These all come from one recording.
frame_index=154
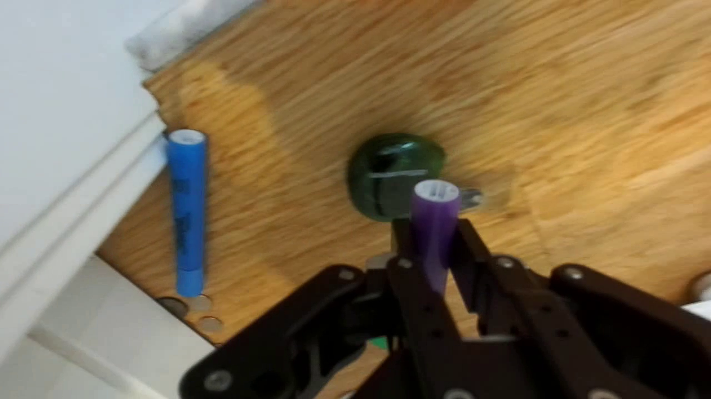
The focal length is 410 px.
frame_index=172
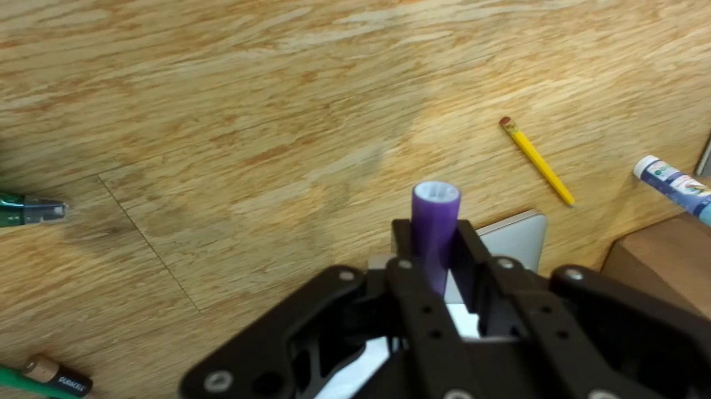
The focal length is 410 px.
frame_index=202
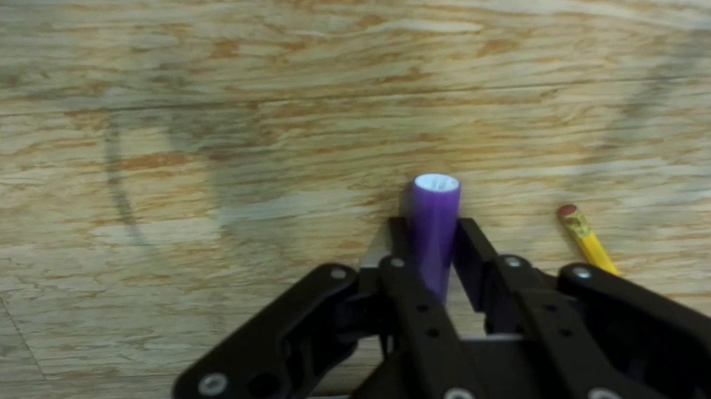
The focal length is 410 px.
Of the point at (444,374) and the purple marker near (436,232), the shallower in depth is the point at (444,374).
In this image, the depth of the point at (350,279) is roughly 12 cm.
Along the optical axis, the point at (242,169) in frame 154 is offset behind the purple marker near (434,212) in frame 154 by 8 cm.
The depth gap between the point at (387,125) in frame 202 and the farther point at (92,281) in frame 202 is 3 cm.
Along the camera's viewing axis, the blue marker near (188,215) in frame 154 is 23 cm out.
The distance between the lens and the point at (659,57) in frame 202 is 14 cm.
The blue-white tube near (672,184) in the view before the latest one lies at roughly 34 cm from the camera.
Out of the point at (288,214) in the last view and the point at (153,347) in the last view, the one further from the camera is the point at (153,347) in the last view.
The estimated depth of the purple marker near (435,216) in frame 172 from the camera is 16 cm.
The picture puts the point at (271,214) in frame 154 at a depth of 25 cm.
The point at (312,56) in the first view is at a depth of 20 cm.
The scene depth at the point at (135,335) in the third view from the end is 27 cm.
